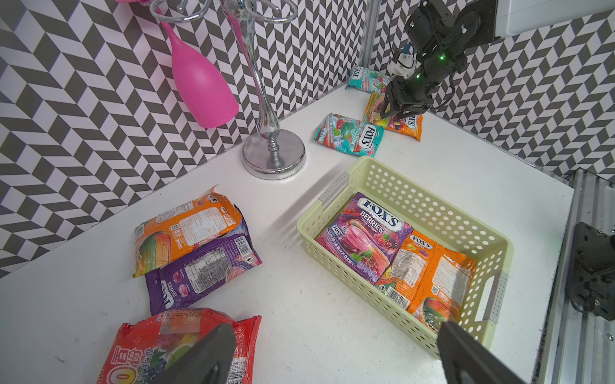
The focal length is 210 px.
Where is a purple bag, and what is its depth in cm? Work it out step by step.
Position in the image: (199, 272)
Opposite edges: (190, 252), (211, 291)
Apparent span = sqrt((211 - 190)^2 + (291 - 252)^2) = 44 px
Actual span ≈ 7.2 cm
Depth = focal length * actual span / apparent span = 210 * 7.2 / 44 = 34.4 cm
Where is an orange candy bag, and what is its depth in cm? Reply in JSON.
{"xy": [398, 283], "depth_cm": 35.1}
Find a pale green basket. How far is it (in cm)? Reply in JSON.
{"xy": [434, 216], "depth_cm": 39.9}
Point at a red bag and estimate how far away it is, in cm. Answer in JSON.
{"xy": [150, 344], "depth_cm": 26.0}
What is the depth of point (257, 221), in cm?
42.5
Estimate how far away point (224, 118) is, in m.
0.389
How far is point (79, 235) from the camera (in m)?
0.390
